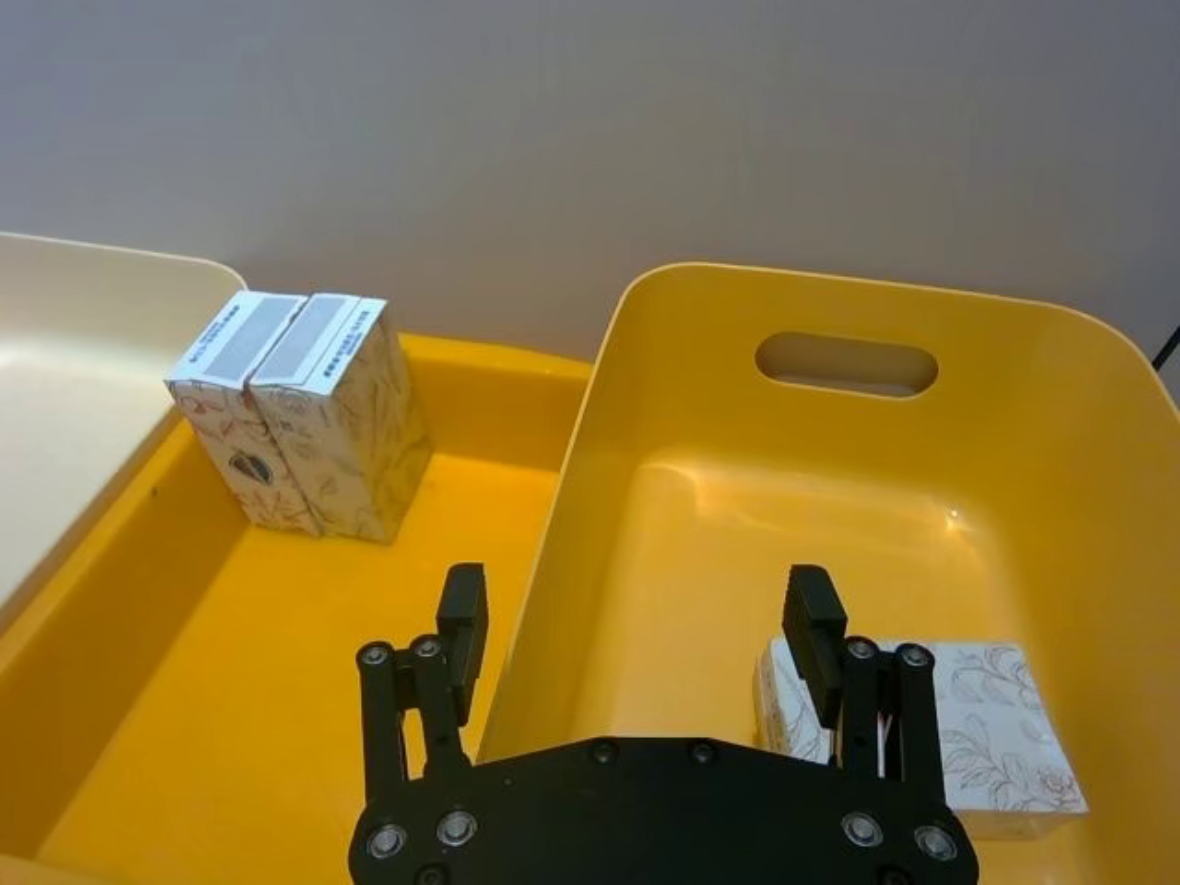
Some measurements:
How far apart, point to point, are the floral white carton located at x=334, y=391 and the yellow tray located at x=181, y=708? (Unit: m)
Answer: approx. 0.147 meters
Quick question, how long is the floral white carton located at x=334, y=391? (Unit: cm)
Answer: approx. 11.2 centimeters
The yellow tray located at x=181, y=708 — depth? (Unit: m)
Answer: approx. 0.292 meters
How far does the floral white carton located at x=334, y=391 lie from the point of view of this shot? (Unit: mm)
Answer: approx. 274 millimeters
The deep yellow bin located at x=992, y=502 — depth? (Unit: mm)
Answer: approx. 347 millimeters
